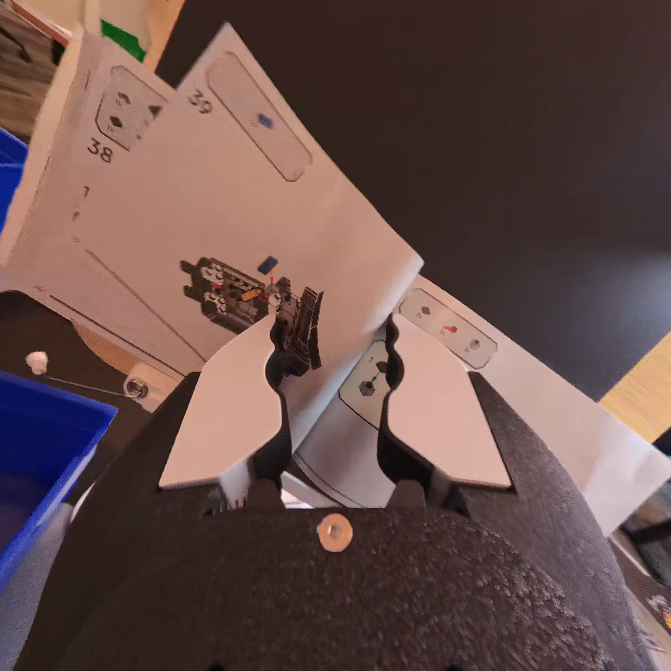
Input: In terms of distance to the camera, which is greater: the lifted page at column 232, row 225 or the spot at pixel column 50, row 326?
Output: The spot at pixel column 50, row 326
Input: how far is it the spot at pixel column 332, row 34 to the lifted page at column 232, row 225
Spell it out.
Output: Nine centimetres
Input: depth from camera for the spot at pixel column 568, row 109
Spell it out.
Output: Thirteen centimetres
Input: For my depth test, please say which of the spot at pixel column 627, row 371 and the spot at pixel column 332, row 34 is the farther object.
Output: The spot at pixel column 627, row 371
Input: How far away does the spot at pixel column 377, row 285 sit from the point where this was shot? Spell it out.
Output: Thirteen centimetres
